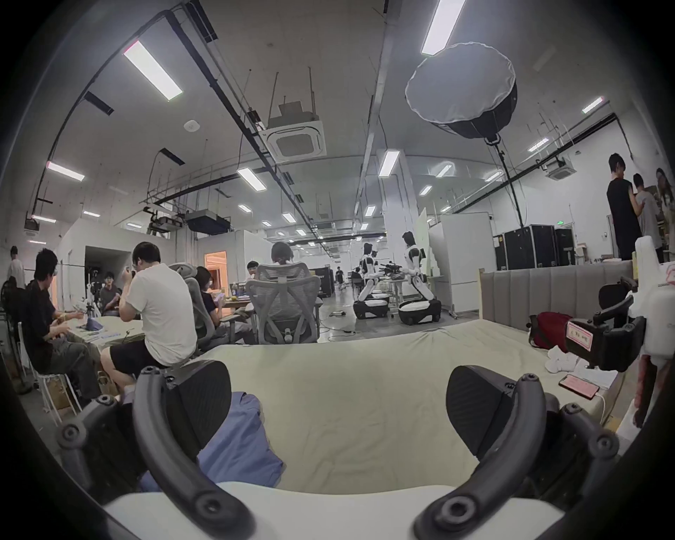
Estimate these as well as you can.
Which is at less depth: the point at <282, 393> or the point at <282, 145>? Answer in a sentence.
Comparing the point at <282, 393> with the point at <282, 145>, the nearer to the camera is the point at <282, 393>.
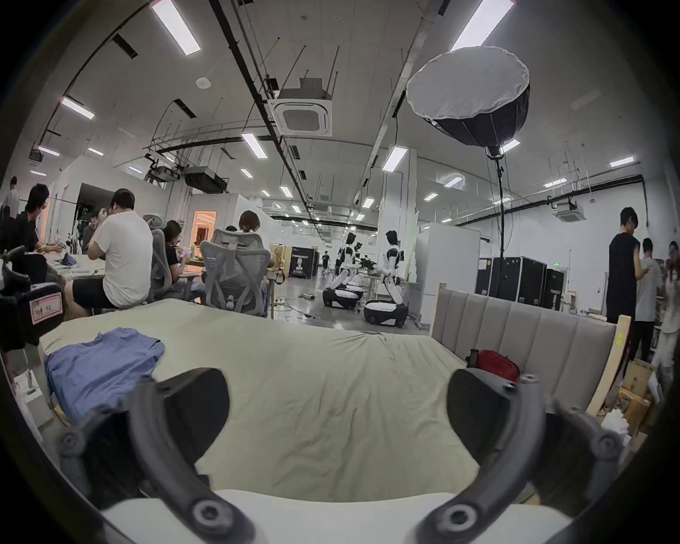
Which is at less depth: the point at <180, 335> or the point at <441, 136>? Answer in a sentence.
Comparing the point at <180, 335> with the point at <441, 136>, the nearer to the camera is the point at <180, 335>.
